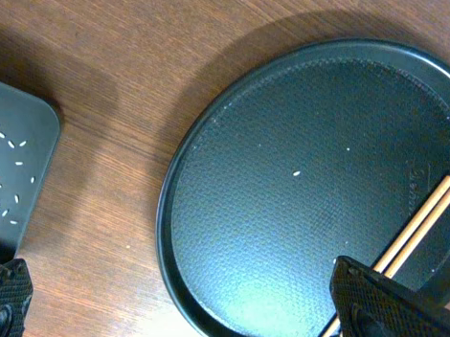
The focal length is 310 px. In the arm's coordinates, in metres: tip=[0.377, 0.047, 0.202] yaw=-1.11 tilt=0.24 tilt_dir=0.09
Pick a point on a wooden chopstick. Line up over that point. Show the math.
Wooden chopstick: pixel (441, 198)
Where the gripper would land: (163, 149)
Error right in the picture ≈ 0.307 m
Error up in the picture ≈ -0.056 m
Picture right, in the arm's axes = (cos(yaw), sin(yaw)) = (cos(-1.11), sin(-1.11)) = (0.445, -0.896)
Picture up, in the arm's axes = (-sin(yaw), cos(yaw)) = (0.896, 0.445)
Move = error right × picture right + error up × picture up = 0.307 × (0.445, -0.896) + (-0.056) × (0.896, 0.445) = (0.086, -0.300) m
Goal = tip + move = (0.377, 0.047) + (0.086, -0.300) = (0.463, -0.253) m
Distance to move = √(0.086² + (-0.300)²) = 0.312 m
Lined up before the move (within 0.02 m)? 0.312 ≥ 0.02, so no
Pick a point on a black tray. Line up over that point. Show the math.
Black tray: pixel (322, 146)
Where the gripper would land: (163, 149)
Error right in the picture ≈ 0.161 m
Error up in the picture ≈ 0.002 m
Picture right, in the arm's axes = (cos(yaw), sin(yaw)) = (cos(-1.11), sin(-1.11)) = (0.445, -0.896)
Picture up, in the arm's axes = (-sin(yaw), cos(yaw)) = (0.896, 0.445)
Move = error right × picture right + error up × picture up = 0.161 × (0.445, -0.896) + 0.002 × (0.896, 0.445) = (0.073, -0.143) m
Goal = tip + move = (0.377, 0.047) + (0.073, -0.143) = (0.450, -0.096) m
Distance to move = √(0.073² + (-0.143)²) = 0.161 m
Lined up before the move (within 0.02 m)? 0.161 ≥ 0.02, so no
